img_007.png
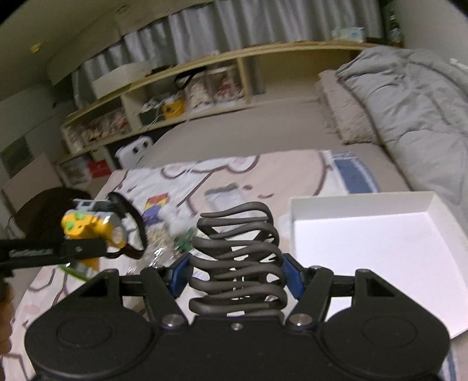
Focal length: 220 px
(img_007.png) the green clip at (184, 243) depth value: 37.7 cm.
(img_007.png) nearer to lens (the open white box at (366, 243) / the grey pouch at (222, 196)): The open white box.
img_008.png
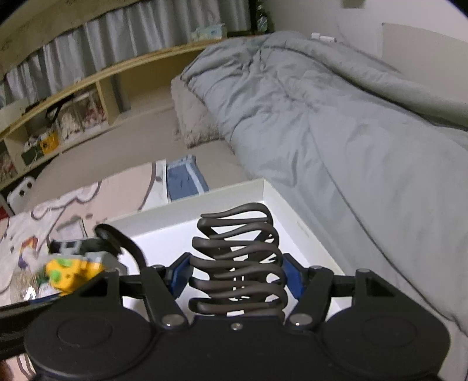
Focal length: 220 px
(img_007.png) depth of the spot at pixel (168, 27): 100.5 cm.
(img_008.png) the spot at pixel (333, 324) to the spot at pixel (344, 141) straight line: 30.3 cm.
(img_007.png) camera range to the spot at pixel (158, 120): 115.5 cm.
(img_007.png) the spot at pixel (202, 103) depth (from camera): 110.0 cm.
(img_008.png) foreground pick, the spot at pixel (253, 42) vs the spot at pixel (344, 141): The spot at pixel (344, 141).
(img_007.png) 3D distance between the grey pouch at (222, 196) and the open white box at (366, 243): 30.2 cm.
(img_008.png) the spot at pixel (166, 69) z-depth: 102.8 cm.
